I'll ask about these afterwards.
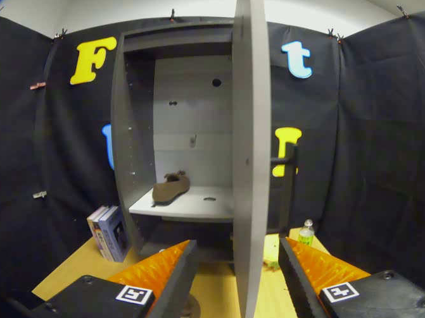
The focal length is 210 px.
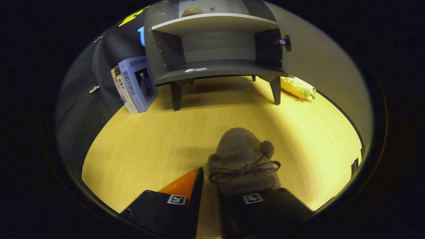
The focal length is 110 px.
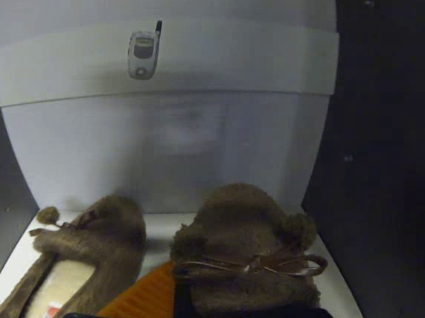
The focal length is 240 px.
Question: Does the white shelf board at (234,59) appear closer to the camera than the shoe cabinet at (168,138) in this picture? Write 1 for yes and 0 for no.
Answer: 1

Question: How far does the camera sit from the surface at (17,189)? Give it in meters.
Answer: 0.213

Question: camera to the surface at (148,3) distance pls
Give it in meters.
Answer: 0.153

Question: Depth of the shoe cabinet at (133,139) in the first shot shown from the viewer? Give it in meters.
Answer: 0.646

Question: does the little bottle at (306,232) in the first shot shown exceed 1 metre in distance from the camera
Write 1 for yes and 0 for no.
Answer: 0

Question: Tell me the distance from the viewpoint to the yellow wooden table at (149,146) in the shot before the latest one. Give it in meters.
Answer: 0.219

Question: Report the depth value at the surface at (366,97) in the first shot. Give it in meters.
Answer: 0.793

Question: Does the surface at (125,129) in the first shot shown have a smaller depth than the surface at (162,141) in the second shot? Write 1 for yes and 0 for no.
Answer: 0

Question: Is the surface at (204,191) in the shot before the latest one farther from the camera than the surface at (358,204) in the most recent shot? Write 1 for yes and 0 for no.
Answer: 0

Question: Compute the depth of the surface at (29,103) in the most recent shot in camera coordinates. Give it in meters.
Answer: 0.183

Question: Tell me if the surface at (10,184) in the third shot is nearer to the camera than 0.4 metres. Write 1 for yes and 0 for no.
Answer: 1

